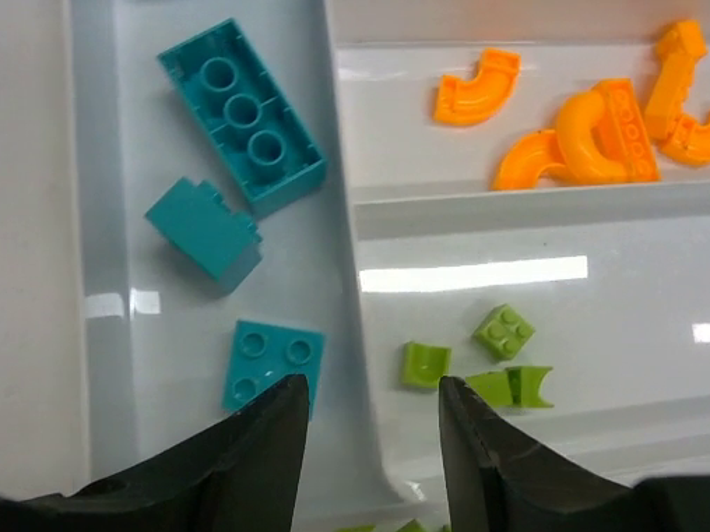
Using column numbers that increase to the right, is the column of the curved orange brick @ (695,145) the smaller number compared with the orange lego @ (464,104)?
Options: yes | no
no
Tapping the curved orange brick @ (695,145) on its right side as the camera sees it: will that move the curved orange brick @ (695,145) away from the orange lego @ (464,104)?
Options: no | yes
no
